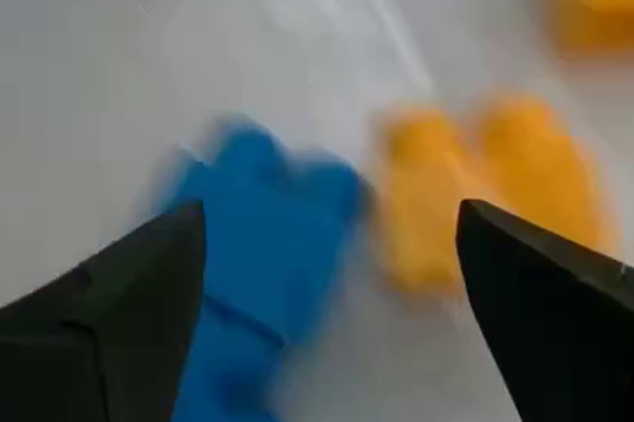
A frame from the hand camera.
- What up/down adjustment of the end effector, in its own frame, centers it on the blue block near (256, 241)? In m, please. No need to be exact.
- down: 0.03 m
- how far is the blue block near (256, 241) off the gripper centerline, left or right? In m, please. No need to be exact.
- left: 0.02 m
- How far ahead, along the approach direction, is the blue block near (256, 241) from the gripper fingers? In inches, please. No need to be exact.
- 2 in
